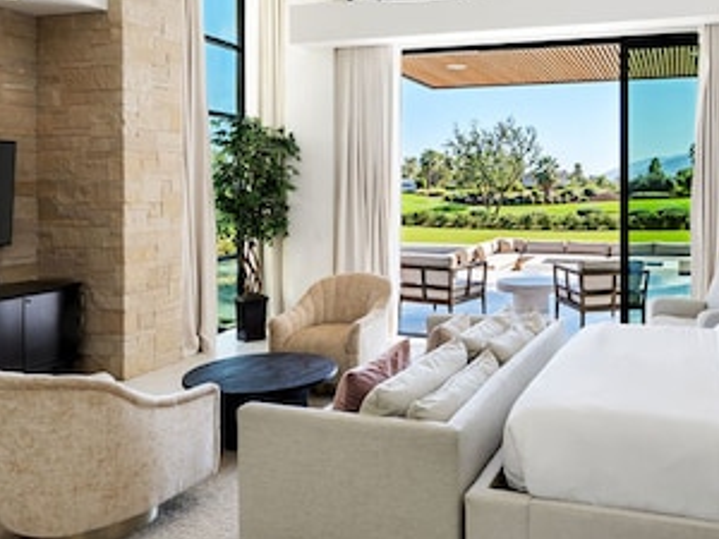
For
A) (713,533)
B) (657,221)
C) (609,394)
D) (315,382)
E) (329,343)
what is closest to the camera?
(713,533)

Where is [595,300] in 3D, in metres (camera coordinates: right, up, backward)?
(2.08, -0.28, -5.68)

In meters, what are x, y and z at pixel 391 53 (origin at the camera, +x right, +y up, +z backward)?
(0.31, 1.97, -6.00)

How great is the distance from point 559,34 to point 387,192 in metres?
2.10

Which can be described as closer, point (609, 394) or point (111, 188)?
point (609, 394)

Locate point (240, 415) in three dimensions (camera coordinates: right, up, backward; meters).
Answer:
(-0.39, -0.50, -2.61)

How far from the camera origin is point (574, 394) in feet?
7.58

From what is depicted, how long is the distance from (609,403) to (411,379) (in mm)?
731

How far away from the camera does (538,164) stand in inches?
336

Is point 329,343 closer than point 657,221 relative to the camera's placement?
Yes

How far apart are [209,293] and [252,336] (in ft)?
2.03

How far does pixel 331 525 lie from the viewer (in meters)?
2.50

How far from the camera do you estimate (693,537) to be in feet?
6.39

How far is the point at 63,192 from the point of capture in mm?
5375

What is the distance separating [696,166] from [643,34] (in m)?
1.21

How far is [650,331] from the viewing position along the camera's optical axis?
322 centimetres

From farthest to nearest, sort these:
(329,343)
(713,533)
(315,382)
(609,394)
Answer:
(329,343)
(315,382)
(609,394)
(713,533)

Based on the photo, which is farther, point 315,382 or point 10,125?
point 10,125

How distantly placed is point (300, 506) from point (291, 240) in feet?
14.5

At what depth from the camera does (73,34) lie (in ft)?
17.1

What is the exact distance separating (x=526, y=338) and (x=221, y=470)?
1.63 metres

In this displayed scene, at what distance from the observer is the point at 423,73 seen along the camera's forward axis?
300 inches

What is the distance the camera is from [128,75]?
16.7 ft
